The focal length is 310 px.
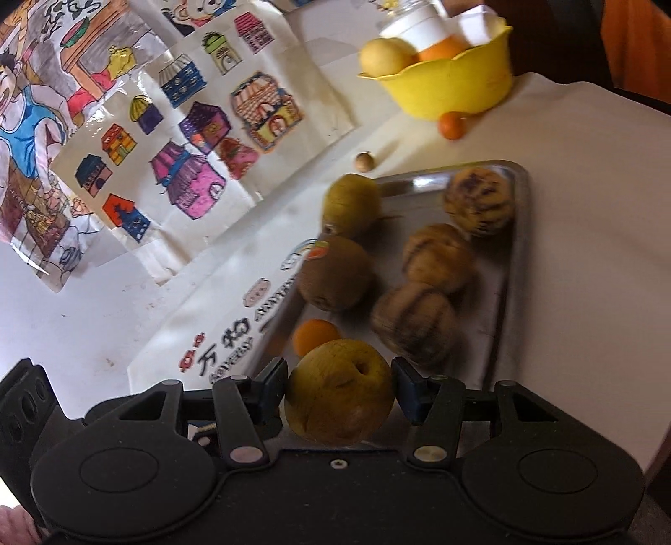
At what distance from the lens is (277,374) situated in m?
0.118

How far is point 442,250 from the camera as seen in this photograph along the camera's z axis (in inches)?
7.33

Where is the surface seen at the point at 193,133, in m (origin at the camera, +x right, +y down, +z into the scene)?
(-0.187, -0.200, 0.338)

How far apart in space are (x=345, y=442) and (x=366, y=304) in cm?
14.3

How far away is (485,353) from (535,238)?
0.095 meters

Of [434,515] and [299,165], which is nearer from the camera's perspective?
[434,515]

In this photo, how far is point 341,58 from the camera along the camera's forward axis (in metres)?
0.374

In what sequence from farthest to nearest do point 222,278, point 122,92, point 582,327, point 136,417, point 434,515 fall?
point 222,278
point 122,92
point 582,327
point 136,417
point 434,515

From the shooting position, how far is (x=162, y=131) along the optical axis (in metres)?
0.319

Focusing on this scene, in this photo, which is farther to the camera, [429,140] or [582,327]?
[429,140]

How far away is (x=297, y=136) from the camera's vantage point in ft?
1.321

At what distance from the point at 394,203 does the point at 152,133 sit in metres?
0.315

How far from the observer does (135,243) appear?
1.235 feet

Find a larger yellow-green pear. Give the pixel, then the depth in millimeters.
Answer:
(340, 392), 112 millimeters

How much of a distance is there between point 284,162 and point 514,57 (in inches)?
15.37

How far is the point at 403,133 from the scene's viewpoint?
0.392 metres

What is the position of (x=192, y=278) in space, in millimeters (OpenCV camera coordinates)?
(-223, -17, 444)

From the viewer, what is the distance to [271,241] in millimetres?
404
